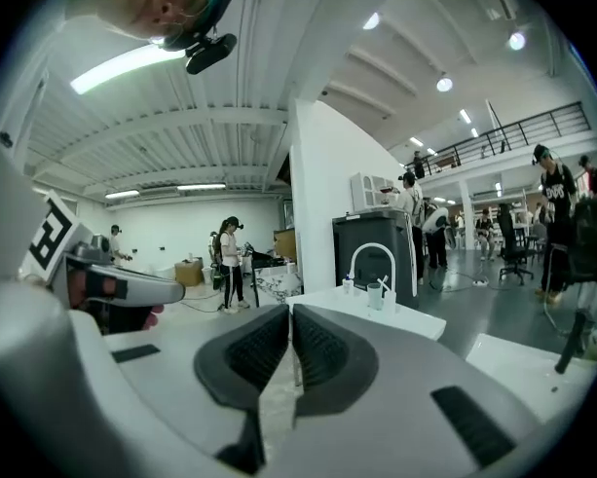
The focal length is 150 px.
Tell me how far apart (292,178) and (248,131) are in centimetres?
111.7

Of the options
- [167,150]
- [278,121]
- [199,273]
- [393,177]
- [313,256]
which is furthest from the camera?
[199,273]

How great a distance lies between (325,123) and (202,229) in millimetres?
4642

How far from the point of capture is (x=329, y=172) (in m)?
2.37

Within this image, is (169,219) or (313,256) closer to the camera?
(313,256)

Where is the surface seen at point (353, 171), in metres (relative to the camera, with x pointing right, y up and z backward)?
(1.054, 1.287, -2.589)

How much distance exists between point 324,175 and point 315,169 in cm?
11.2

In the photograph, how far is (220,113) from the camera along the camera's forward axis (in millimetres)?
1390

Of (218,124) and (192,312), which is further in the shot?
(192,312)

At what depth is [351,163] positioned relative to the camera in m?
2.58

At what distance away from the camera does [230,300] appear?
2284 millimetres

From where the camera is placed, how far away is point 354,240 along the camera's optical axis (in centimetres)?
120.5

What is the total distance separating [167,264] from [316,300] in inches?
216.81

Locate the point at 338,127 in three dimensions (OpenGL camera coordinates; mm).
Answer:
(827, 2280, -2513)

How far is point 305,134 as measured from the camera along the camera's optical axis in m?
1.28

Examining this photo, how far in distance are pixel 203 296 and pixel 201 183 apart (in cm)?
278.9

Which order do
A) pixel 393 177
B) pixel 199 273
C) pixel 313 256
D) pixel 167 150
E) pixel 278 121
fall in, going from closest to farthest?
pixel 313 256 < pixel 278 121 < pixel 167 150 < pixel 393 177 < pixel 199 273

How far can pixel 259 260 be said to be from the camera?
7.842ft

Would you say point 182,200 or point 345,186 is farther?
point 182,200

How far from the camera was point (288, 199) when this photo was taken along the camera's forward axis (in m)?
3.25

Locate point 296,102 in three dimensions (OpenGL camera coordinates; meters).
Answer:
(-0.014, 1.477, -1.245)

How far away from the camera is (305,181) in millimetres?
1267

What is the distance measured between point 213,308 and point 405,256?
9.892 feet
